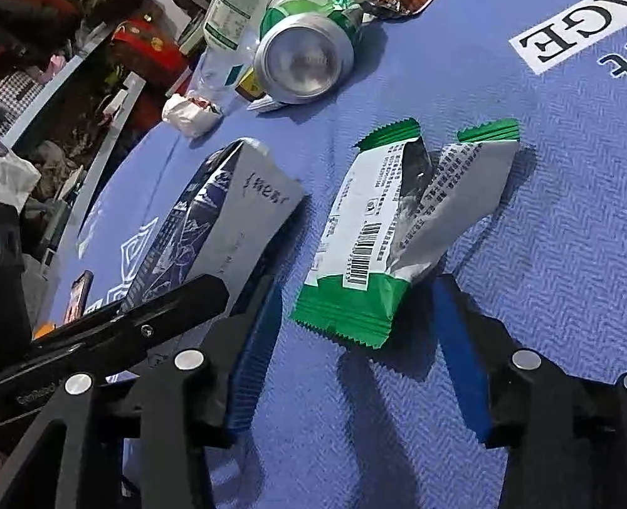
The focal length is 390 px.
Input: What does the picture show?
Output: A black gripper with blue pads is open around a crumpled snack wrapper on a blue cloth, with a carton, a can and other litter nearby.
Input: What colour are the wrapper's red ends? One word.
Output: Green
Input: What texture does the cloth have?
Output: It has a woven-looking zigzag texture.
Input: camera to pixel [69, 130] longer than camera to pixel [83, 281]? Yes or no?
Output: Yes
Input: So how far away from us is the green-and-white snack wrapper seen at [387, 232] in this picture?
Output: Maybe 0.126 m.
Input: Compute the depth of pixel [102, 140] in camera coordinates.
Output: The camera is 1.393 m from pixel [102, 140].
